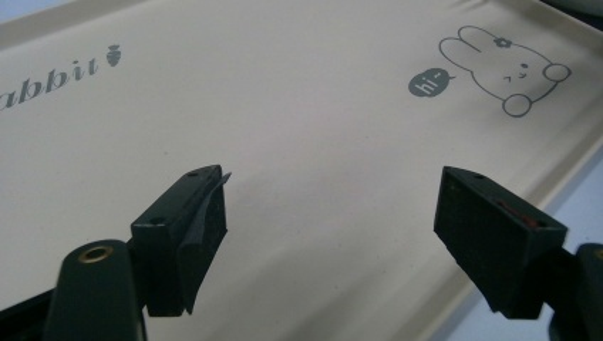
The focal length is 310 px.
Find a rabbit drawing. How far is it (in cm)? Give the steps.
Position in the image: (505, 67)
Edges: (466, 25), (544, 96)
Apparent span = sqrt((544 - 466)^2 + (96 - 25)^2) = 105 px
Actual span ≈ 7.2 cm
Distance from the camera = focal length * actual span / apparent span = 310 * 7.2 / 105 = 21.3 cm
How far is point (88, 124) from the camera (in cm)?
16.1
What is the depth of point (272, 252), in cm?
13.0
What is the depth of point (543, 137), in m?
0.167
